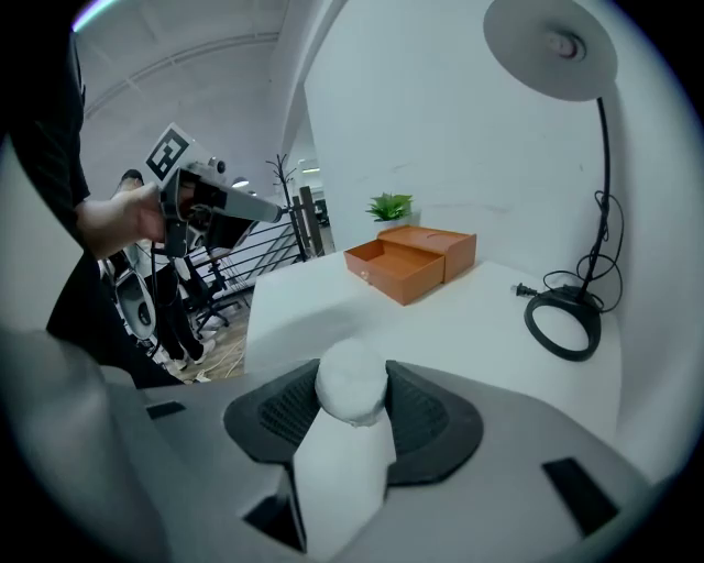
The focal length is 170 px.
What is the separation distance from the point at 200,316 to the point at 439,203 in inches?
104.86

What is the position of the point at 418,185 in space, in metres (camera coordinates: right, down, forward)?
(0.229, -0.338, 0.522)

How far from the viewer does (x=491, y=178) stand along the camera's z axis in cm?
30.7

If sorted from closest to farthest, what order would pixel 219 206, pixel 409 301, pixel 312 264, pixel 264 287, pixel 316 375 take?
pixel 316 375, pixel 219 206, pixel 409 301, pixel 264 287, pixel 312 264

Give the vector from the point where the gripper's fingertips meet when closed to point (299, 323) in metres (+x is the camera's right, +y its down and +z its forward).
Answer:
(-0.099, 0.032, 0.203)

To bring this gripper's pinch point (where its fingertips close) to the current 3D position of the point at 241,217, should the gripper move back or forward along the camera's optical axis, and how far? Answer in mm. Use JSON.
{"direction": "forward", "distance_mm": 63}

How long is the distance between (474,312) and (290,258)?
3.14 metres

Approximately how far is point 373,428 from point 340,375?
10.5cm

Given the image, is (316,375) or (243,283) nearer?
(316,375)

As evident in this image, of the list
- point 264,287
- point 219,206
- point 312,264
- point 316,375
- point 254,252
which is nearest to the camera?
point 316,375

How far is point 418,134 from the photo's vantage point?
16.77 inches

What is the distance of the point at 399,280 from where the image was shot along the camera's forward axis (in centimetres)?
28.4

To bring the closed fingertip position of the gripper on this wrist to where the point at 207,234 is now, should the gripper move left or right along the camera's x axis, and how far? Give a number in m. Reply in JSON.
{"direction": "left", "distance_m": 0.208}

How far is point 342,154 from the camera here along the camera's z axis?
0.89 meters

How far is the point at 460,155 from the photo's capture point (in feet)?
1.15

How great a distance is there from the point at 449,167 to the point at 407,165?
0.18m

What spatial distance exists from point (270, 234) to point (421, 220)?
2.97 metres

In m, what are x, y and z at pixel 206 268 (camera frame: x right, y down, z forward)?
(-2.187, -0.169, 1.984)

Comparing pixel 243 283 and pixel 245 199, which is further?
pixel 243 283

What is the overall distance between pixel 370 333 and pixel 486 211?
43.3 cm

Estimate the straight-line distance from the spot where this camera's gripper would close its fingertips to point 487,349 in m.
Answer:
0.21

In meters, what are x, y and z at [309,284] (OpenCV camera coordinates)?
(-0.124, 0.011, 0.457)

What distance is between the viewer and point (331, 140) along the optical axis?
0.94m

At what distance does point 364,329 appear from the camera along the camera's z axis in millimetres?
270

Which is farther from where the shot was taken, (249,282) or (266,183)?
(266,183)

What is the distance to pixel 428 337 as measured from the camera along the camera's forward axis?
0.23 metres

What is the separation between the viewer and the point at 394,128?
1.610 ft
